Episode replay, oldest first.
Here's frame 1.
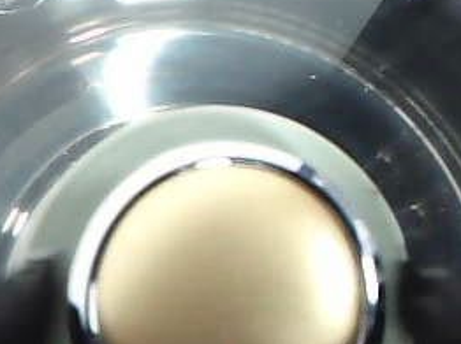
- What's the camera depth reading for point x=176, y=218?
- ~0.114 meters
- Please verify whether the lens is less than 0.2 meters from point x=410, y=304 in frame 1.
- yes
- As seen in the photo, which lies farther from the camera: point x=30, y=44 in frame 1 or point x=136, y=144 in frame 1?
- point x=30, y=44 in frame 1
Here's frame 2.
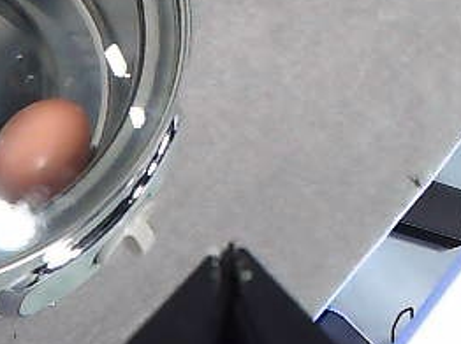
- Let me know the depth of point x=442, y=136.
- ~0.536 meters
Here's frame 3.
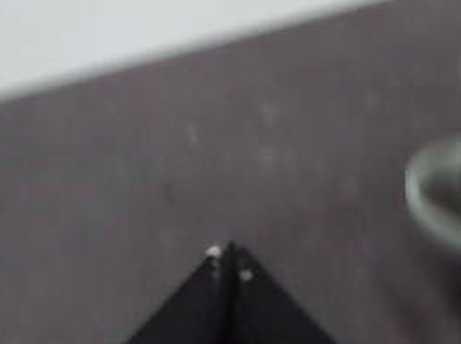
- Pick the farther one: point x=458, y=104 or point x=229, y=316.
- point x=458, y=104
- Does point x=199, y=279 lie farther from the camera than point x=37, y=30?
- no
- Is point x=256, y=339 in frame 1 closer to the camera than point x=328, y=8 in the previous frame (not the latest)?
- yes
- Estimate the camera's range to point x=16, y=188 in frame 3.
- ~0.612 meters
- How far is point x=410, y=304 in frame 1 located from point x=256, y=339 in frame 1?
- ~0.030 meters
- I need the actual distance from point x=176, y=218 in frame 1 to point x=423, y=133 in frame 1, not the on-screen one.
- ~0.119 meters
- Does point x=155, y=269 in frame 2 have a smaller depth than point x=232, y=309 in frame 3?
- no
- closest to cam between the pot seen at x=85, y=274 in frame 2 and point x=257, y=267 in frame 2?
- point x=257, y=267 in frame 2
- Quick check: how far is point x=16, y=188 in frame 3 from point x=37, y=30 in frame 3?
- ~0.213 meters
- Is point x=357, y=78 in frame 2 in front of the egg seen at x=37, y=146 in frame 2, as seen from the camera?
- no
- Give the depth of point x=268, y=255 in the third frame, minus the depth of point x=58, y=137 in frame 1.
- 0.264 meters
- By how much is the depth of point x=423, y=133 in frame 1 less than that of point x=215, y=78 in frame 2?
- 0.291 meters
